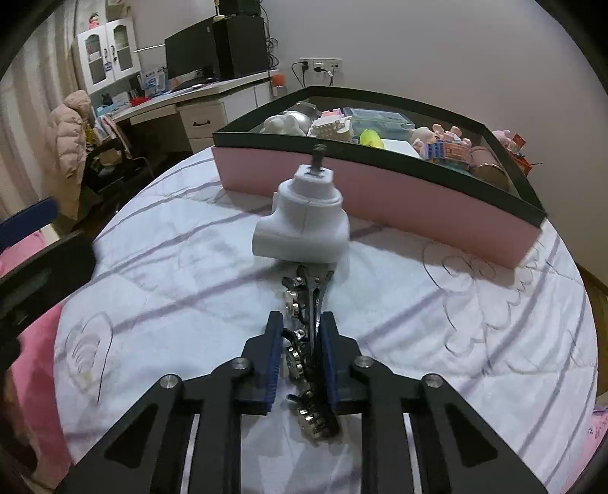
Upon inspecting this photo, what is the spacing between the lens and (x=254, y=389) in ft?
0.226

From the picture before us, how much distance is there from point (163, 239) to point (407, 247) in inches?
7.39

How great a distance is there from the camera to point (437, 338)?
10.8 centimetres

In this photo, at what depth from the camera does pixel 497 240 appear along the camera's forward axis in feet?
0.407

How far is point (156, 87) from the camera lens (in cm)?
128.1

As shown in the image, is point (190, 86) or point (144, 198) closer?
point (144, 198)

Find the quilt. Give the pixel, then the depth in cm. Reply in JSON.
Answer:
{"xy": [418, 342], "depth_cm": 10.9}

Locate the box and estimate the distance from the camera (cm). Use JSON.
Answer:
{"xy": [418, 197], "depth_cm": 13.7}

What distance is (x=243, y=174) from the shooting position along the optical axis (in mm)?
188

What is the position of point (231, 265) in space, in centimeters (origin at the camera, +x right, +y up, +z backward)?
(-4.4, -0.3, -14.8)

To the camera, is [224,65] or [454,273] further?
[224,65]

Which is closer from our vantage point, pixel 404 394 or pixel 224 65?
pixel 404 394

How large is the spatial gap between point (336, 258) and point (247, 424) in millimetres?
103

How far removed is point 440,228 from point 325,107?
274 millimetres

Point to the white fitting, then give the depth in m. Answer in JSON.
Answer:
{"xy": [304, 224], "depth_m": 0.125}

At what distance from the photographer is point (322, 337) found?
0.318 feet

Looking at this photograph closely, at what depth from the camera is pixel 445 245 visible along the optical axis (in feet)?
0.492

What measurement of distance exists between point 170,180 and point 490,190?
30.0 cm

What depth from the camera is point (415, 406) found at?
2.43 inches

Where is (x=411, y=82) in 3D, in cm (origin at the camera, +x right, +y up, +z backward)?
(55.8, 88.6, -81.1)
